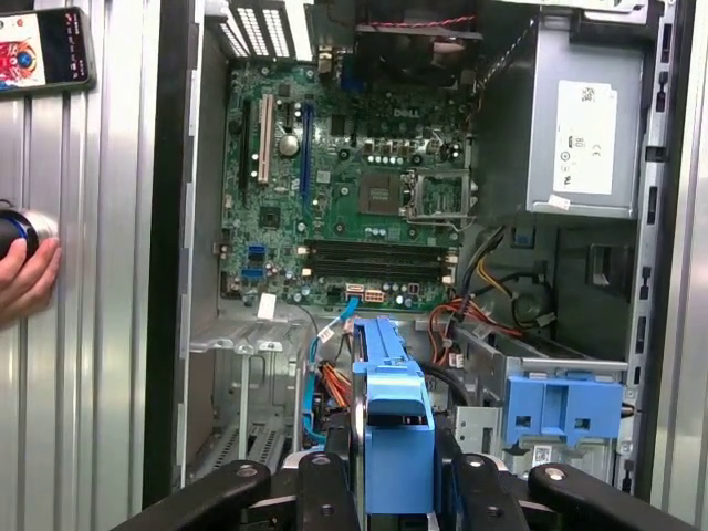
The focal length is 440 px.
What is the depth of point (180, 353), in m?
0.299
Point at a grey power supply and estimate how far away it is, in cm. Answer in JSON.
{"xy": [586, 133], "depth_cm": 30.9}
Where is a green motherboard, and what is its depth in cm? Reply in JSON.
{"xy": [354, 188], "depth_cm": 44.5}
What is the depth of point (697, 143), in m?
0.295
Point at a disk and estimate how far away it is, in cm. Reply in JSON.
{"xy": [393, 425], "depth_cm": 13.6}
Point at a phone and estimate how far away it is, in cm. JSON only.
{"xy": [44, 50], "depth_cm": 43.4}
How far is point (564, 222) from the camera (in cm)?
37.0
